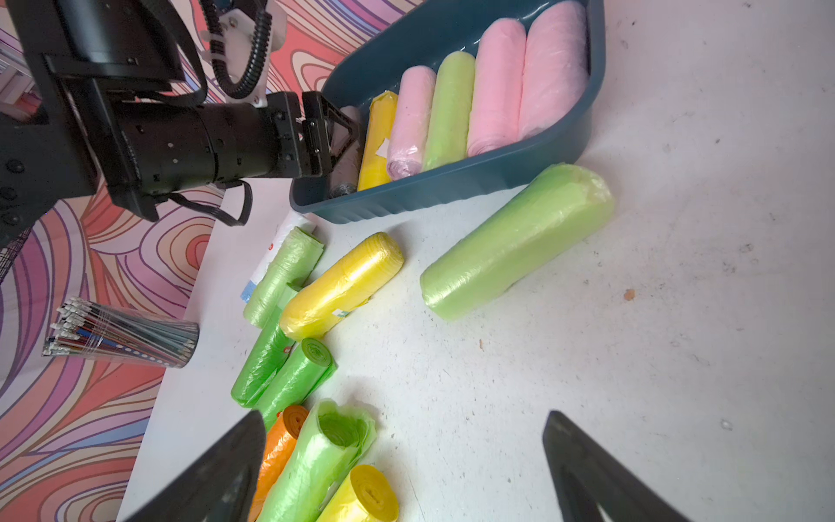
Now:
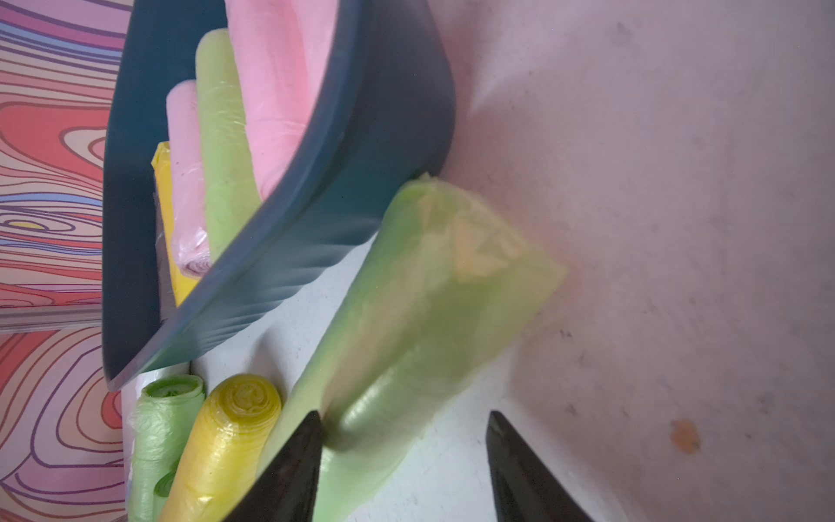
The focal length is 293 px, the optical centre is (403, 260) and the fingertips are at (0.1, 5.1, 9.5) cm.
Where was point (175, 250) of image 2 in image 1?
[390, 151]
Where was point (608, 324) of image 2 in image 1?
[616, 252]
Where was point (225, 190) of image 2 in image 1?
[449, 133]
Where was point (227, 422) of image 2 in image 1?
[386, 248]
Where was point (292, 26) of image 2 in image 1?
[518, 78]
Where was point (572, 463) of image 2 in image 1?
[579, 302]
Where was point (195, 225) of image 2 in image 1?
[411, 143]
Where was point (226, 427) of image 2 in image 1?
[384, 250]
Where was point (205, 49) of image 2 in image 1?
[452, 60]
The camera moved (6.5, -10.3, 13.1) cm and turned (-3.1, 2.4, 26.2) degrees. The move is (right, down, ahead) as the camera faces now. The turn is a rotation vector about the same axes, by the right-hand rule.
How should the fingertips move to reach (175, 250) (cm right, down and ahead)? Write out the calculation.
In image 1: (390, 151)
Lens distortion: small
Corrected for the turn = (390, 151) rotated by (3.1, -2.4, -26.2) degrees = (326, 153)
Parallax in x = 326 - 175 = 151 px
Pixels from centre = 326 - 403 = -77 px
Depth = (focal length × move right - pixels from centre × move ahead) / parallax = (293 × 6.5 - (-77) × 13.1) / 151 = (1904.5 - (-1008.7)) / 151 = 2913.2 / 151 = 19.3 cm
Right of the camera = (x - centre x) × depth / focal length = (175 - 403) × 19.3 / 293 = -15.0 cm
Down from the camera = (y - centre y) × depth / focal length = (250 - 260) × 19.3 / 293 = -0.7 cm
From the fingertips = (right, down, depth) - fingertips = (-15.0, -0.7, 19.3) - (0.1, 5.1, 9.5) = (-15.1, -5.8, 9.8) cm
Between the fingers? no
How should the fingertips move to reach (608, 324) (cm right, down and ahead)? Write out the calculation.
In image 1: (616, 252)
Lens distortion: small
Corrected for the turn = (616, 252) rotated by (3.1, -2.4, -26.2) degrees = (572, 148)
Parallax in y = 148 - 324 = -176 px
Pixels from centre = 148 - 260 = -112 px
Depth = (focal length × move down - pixels from centre × move ahead) / parallax = (293 × (-10.3) - (-112) × 13.1) / (-176) = (-3017.9 - (-1467.2)) / (-176) = -1550.7 / (-176) = 8.8 cm
Right of the camera = (x - centre x) × depth / focal length = (608 - 403) × 8.8 / 293 = 6.2 cm
Down from the camera = (y - centre y) × depth / focal length = (324 - 260) × 8.8 / 293 = 1.9 cm
From the fingertips = (right, down, depth) - fingertips = (6.2, 1.9, 8.8) - (0.1, 5.1, 9.5) = (6.1, -3.2, -0.7) cm
Between the fingers? no
